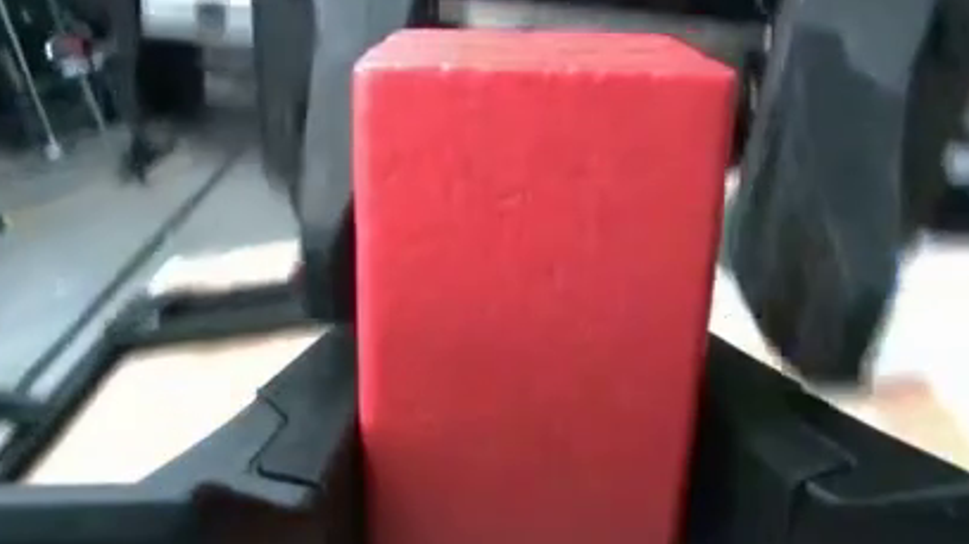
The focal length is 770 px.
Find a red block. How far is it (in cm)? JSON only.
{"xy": [540, 138], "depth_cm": 6.1}
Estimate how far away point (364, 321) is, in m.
0.068
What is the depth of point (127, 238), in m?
3.503
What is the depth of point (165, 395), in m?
0.598
